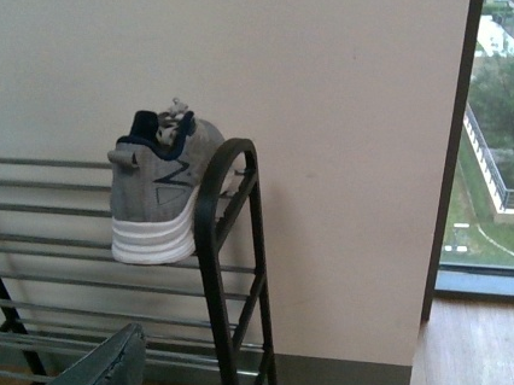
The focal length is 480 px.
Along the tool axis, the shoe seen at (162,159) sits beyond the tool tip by 33.4 cm.
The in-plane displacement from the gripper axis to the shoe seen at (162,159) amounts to 13.9 cm to the left and 9.1 cm down.
